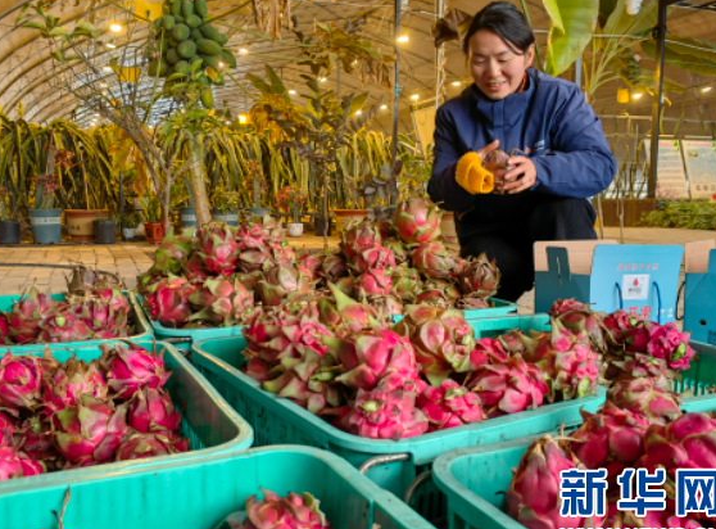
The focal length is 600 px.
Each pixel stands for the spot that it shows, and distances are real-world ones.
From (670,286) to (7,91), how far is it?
16796 mm

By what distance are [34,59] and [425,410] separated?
52.4 ft

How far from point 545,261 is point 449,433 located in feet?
3.58

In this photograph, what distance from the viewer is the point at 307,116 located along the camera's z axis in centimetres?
335

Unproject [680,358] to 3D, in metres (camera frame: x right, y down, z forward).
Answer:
(0.58, 0.17, 1.10)

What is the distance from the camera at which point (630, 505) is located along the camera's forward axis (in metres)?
0.57

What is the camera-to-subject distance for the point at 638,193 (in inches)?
354

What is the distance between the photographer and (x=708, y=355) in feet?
3.91

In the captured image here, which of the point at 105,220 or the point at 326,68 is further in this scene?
the point at 105,220

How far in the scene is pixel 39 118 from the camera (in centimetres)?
2092

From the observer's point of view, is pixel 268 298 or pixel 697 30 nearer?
pixel 268 298

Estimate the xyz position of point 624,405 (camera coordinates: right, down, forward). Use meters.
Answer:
(0.34, 0.18, 0.76)

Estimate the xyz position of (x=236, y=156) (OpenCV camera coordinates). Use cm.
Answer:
(-142, -127, 694)

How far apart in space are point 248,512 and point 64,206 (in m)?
6.86

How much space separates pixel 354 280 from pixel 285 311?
0.54m

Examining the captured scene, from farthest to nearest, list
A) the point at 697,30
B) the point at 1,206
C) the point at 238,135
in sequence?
the point at 697,30 > the point at 238,135 > the point at 1,206

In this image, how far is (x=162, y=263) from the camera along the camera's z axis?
146cm

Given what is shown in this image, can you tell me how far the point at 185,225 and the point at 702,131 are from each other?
1154cm

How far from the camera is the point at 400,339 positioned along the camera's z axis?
0.74 metres

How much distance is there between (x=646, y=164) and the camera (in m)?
8.61

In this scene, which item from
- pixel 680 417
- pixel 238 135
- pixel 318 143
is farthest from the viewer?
pixel 238 135

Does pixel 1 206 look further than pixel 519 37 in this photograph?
Yes

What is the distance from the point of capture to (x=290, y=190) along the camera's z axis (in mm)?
6884
